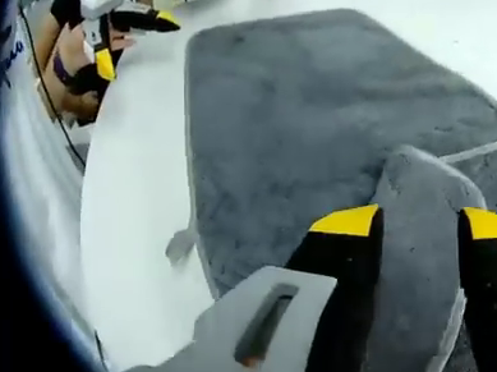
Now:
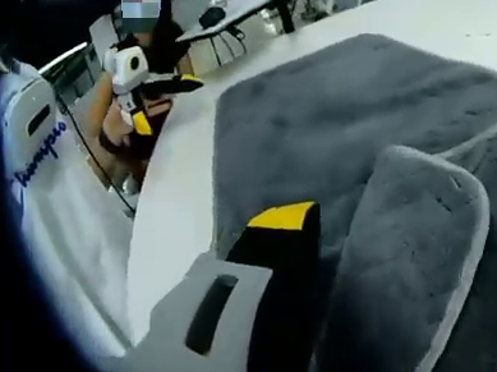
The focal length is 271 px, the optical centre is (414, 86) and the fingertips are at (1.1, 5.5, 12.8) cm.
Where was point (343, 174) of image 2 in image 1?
[342, 160]
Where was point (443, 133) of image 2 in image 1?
[438, 138]
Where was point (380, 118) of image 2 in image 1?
[373, 106]
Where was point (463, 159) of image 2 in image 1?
[459, 167]
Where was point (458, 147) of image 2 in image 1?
[454, 155]
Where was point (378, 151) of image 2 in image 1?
[391, 147]
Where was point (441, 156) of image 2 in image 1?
[446, 162]
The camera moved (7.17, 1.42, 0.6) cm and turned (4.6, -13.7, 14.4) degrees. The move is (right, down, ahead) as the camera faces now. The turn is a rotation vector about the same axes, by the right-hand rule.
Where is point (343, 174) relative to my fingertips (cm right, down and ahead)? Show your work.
In image 1: (342, 160)
Lens distortion: small
With the camera's turn undone = (342, 160) rotated by (-4.6, 13.7, -14.4) degrees = (430, 189)
Disparity in x = 430 − 343 = 87 px
Pixels from centre = 430 − 414 = 16 px
Depth = (focal length × move right − pixels from centre × move ahead) ÷ disparity = (271 × 7.17 − 16 × 0.6) ÷ 87 = (1943.07 − 9.6) ÷ 87 = 1933.47 ÷ 87 = 22.2 cm
Right of the camera ≈ -6.3 cm
Down from the camera ≈ 7.7 cm
From the fingertips = (right, down, depth) − fingertips = (-6.3, 7.7, 22.2) − (1.1, 5.5, 12.8) = (-7.4, 2.2, 9.4) cm
Is that point where the fingertips would close? no
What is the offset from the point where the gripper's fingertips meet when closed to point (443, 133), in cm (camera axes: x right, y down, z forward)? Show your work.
In image 1: (438, 138)
Lens distortion: small
With the camera's turn undone = (438, 138) rotated by (-4.6, 13.7, -14.4) degrees = (523, 148)
Disparity in x = 523 − 443 = 80 px
Pixels from centre = 523 − 414 = 109 px
Depth = (focal length × move right − pixels from centre × move ahead) ÷ disparity = (271 × 7.17 − 109 × 0.6) ÷ 80 = (1943.07 − 65.4) ÷ 80 = 1877.67 ÷ 80 = 23.5 cm
Right of the camera = (x − centre x) × depth ÷ focal length = (443 − 414) × 23.5 ÷ 271 = 2.5 cm
Down from the camera = (y − centre y) × depth ÷ focal length = (133 − 86) × 23.5 ÷ 271 = 4.1 cm
From the fingertips = (right, down, depth) − fingertips = (2.5, 4.1, 23.5) − (1.1, 5.5, 12.8) = (1.4, -1.4, 10.7) cm
Is that point where the fingertips would close? no
